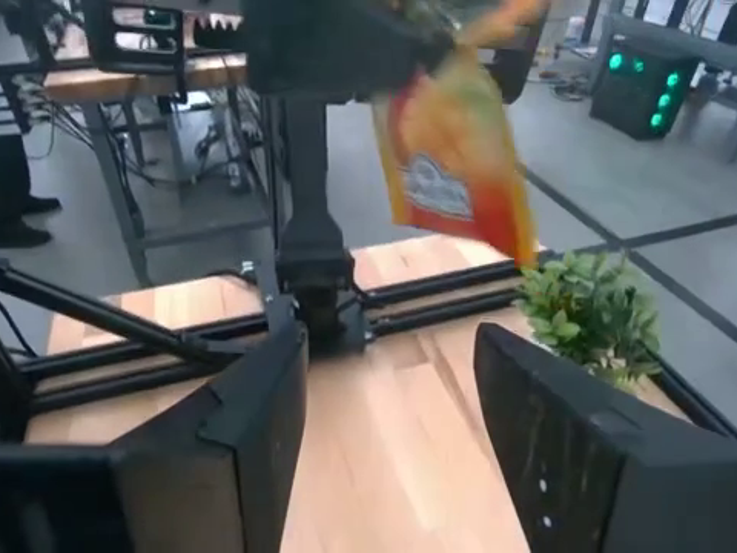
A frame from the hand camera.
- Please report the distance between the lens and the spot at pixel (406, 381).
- 0.603 meters
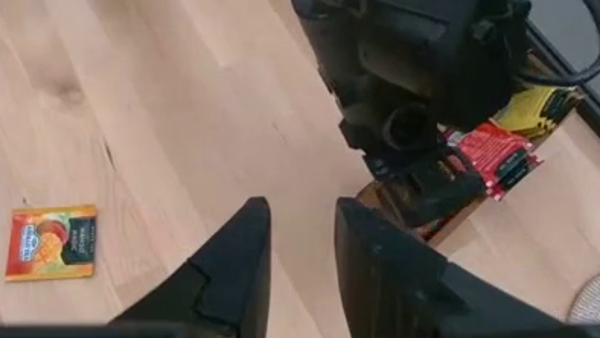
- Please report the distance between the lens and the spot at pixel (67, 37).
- 0.521 meters
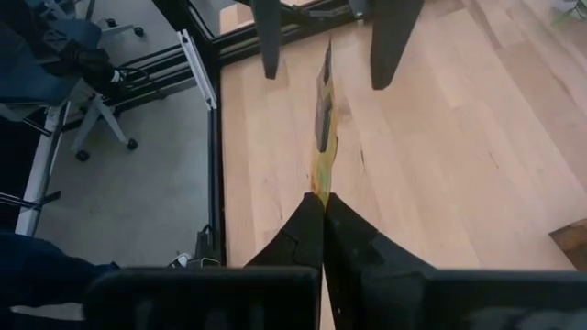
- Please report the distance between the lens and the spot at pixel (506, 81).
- 0.436 meters
